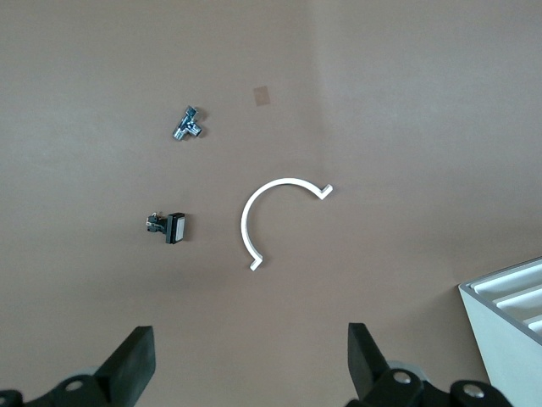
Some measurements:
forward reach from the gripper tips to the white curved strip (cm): 40.6
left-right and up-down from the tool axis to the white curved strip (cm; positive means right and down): [2.9, -7.0]
